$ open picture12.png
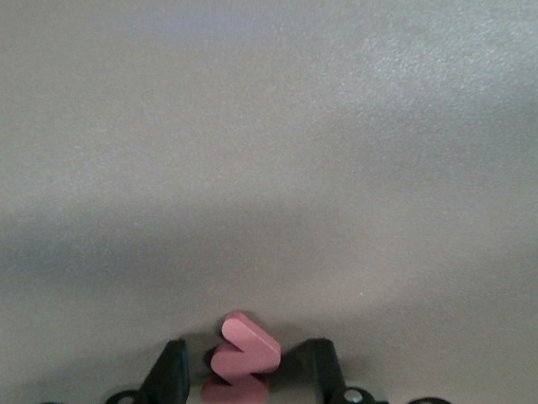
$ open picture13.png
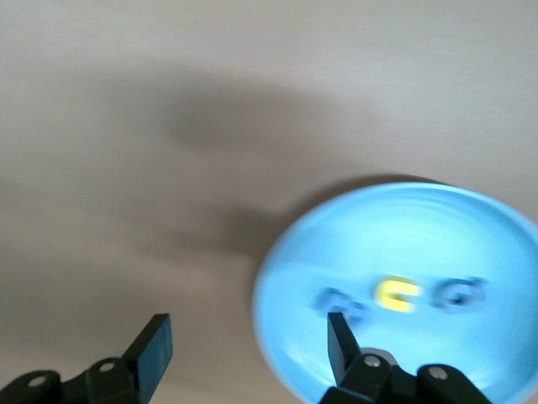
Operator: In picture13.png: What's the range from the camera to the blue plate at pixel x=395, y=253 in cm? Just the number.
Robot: 22.3
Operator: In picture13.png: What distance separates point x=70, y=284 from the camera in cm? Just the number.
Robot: 27.4
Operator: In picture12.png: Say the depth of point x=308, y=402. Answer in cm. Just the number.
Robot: 15.8
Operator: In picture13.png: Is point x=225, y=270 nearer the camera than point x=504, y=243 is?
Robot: Nope.
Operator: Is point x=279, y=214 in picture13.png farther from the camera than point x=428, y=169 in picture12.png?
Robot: Yep.
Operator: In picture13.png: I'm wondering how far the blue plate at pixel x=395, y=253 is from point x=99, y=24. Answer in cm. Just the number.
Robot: 24.7
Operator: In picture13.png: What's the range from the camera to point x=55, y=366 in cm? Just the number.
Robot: 30.7
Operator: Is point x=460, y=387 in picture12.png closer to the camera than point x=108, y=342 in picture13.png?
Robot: Yep.
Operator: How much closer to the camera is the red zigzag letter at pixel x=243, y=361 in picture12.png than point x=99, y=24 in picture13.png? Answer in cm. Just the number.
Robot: 5.7
